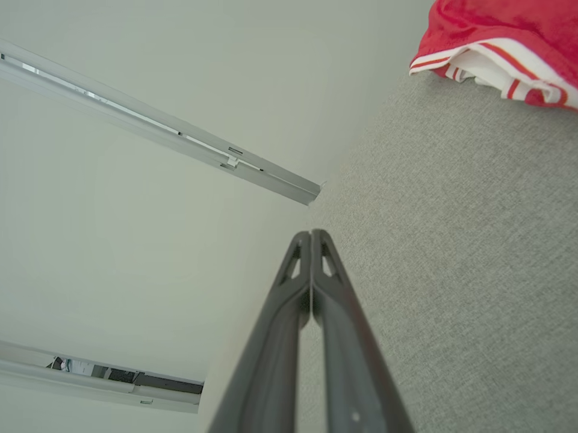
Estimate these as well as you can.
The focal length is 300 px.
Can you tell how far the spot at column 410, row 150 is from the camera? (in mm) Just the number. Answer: 270
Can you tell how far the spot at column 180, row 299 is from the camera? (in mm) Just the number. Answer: 1042
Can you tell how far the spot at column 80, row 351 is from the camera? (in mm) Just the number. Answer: 1159
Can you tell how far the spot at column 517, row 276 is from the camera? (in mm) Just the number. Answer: 149
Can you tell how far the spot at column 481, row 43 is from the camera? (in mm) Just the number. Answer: 189
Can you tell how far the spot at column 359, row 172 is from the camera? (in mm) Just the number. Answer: 348
